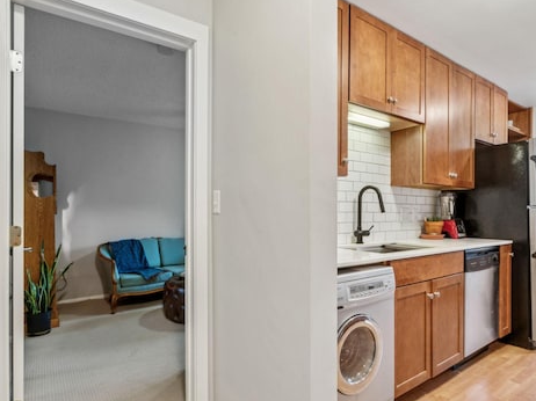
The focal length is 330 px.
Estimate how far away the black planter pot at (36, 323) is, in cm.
317.8
